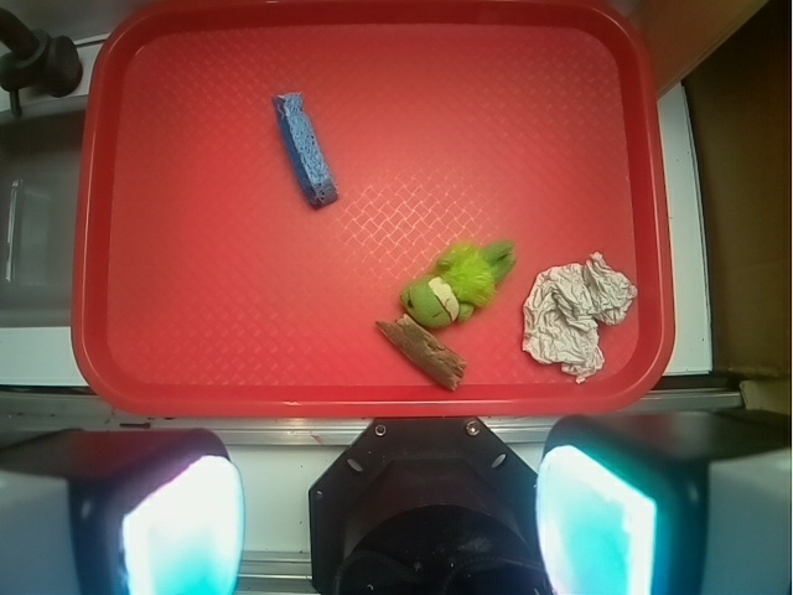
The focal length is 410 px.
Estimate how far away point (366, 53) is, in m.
0.293
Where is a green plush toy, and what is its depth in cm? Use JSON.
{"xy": [457, 283], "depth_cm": 24.8}
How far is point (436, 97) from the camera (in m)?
0.290
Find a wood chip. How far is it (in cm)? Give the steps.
Position in the image: (421, 351)
Edges: (386, 321), (461, 380)
Size in pixels = √((461 − 386)² + (380 − 321)²) = 95 px
Physical size ≈ 6.2 cm
Distance = focal length × physical size / size in pixels = 410 × 6.2 / 95 = 26.8 cm
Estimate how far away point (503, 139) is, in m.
0.288
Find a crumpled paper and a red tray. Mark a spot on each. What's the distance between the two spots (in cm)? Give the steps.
Crumpled paper: at (573, 311), depth ≈ 26.7 cm
Red tray: at (113, 360), depth ≈ 28.1 cm
Gap in the image plane ≈ 31.8 cm
Depth gap = 28.1 − 26.7 = 1.4 cm
Total distance = √(gap in the image plane² + depth gap²) = √(31.8² + 1.4²) = 31.8 cm
